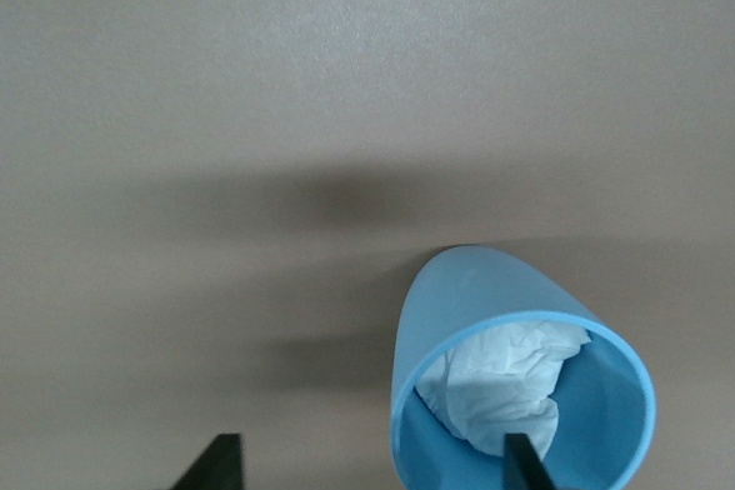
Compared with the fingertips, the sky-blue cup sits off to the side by 32 millimeters right.
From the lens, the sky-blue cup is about 158 millimeters away.
